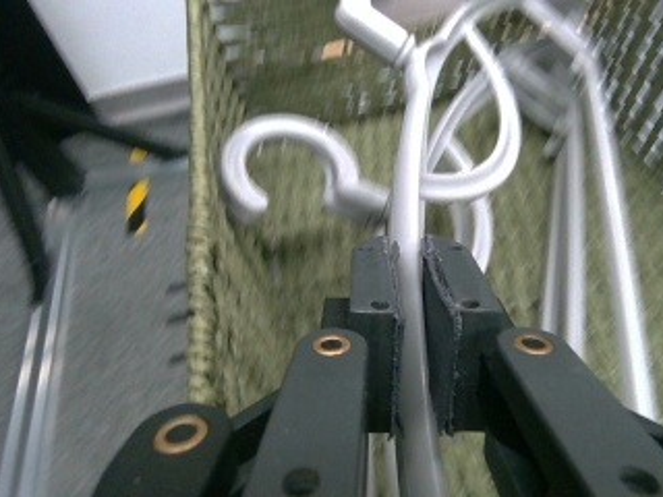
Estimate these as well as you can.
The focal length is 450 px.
Query: What's the depth to the point at (x=158, y=44)? [centimeters]
Result: 129.0 cm.
Query: distance camera the point at (x=349, y=255)
[centimeters]
Result: 27.2 cm.
Query: Depth of the point at (x=556, y=293) from the viewer? [centimeters]
Result: 23.7 cm.
Query: Estimate the distance from the camera to the point at (x=125, y=317). [centimeters]
Result: 102.1 cm.
